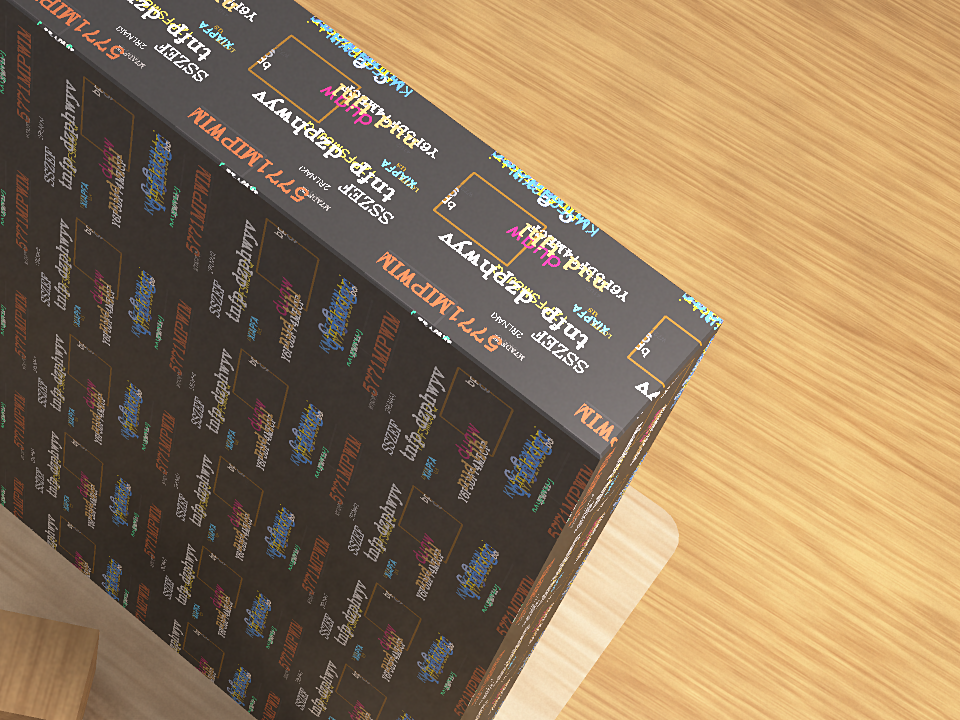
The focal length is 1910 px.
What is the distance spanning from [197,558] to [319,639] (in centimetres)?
5.5

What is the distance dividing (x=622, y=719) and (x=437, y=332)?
32.7 cm

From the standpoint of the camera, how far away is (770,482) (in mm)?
841

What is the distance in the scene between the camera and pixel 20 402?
681mm

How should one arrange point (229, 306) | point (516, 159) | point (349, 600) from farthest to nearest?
point (516, 159), point (349, 600), point (229, 306)

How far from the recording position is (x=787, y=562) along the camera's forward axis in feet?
2.694

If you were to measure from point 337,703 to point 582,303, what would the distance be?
236mm

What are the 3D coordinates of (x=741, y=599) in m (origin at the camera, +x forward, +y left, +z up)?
(0.807, -0.110, -0.101)

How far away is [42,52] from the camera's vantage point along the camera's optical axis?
51.8 cm

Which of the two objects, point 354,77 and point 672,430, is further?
point 672,430

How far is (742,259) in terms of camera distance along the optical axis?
90.4cm

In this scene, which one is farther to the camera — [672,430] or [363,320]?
[672,430]

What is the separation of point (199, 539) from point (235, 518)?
0.035 m

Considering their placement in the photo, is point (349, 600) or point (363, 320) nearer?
point (363, 320)

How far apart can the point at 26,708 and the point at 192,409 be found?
0.152 m

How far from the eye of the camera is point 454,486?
1.731ft

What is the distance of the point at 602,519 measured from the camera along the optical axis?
583 millimetres

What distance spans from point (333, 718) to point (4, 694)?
0.117 m

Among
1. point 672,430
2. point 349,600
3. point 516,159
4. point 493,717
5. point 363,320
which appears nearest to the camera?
point 363,320

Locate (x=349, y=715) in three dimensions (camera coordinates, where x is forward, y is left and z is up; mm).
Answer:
(675, 46, -125)

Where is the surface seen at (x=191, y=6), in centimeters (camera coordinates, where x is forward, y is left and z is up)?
(52.4, 7.9, 9.7)

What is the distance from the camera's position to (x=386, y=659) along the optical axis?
62.6 cm

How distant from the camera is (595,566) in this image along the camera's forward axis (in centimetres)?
80.0
